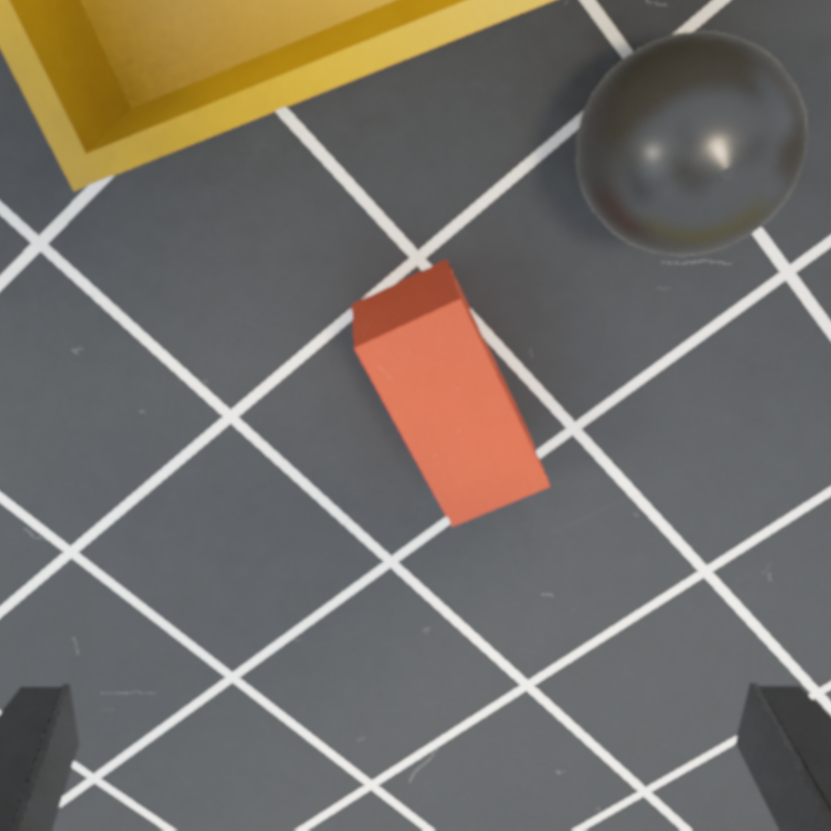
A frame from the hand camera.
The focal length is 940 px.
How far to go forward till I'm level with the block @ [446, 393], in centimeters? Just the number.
8.2
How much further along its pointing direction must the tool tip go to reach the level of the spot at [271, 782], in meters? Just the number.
0.108
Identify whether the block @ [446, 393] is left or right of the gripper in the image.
right
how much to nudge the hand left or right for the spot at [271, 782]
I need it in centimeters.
2.7 left
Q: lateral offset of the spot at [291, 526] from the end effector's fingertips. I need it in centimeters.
2.0 left
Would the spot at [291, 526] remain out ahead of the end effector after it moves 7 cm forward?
Yes.
